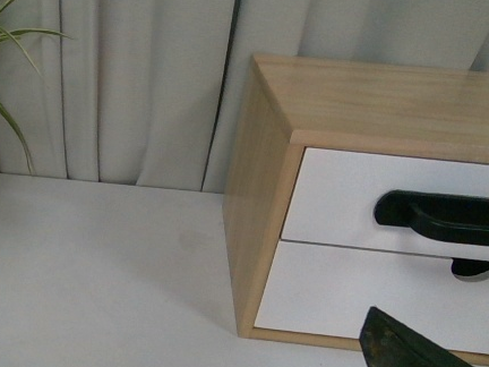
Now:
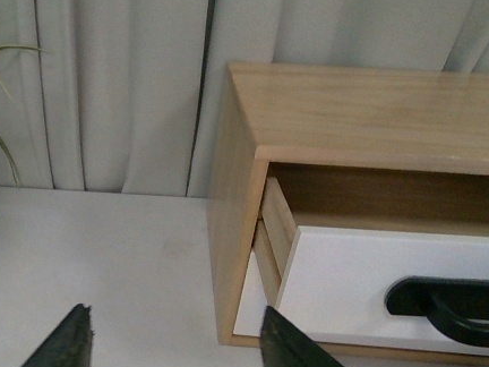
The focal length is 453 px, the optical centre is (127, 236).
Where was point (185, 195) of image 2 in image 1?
[200, 190]
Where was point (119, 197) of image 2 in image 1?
[134, 189]
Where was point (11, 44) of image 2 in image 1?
[34, 28]
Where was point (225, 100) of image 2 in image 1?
[249, 91]
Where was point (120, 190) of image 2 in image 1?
[135, 183]
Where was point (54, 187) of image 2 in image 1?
[68, 177]
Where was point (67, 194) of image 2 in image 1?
[82, 184]
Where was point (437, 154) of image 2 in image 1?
[478, 145]
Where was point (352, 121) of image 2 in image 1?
[386, 112]
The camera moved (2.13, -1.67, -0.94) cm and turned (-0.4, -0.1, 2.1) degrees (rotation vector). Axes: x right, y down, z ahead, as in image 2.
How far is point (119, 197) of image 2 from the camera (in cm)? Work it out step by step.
Same point in image 1: (134, 189)
Lens distortion: small
With the camera's turn undone = (134, 189) rotated by (0.4, 0.1, -2.1) degrees = (133, 186)
Parallax in x = 133 − 119 = 14 px
Pixels from centre = 133 − 127 = 6 px
Depth = (focal length × move right − pixels from centre × move ahead) ÷ parallax = (453 × 2.13 − 6 × (-0.94)) ÷ 14 = (964.89 − (-5.64)) ÷ 14 = 970.53 ÷ 14 = 69.3 cm
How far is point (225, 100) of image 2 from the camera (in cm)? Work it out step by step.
Same point in image 1: (249, 91)
Lens distortion: small
With the camera's turn undone = (249, 91) rotated by (0.4, 0.1, -2.1) degrees = (245, 83)
Parallax in x = 245 − 225 = 20 px
Pixels from centre = 245 − 127 = 118 px
Depth = (focal length × move right − pixels from centre × move ahead) ÷ parallax = (453 × 2.13 − 118 × (-0.94)) ÷ 20 = (964.89 − (-110.92)) ÷ 20 = 1075.81 ÷ 20 = 53.8 cm
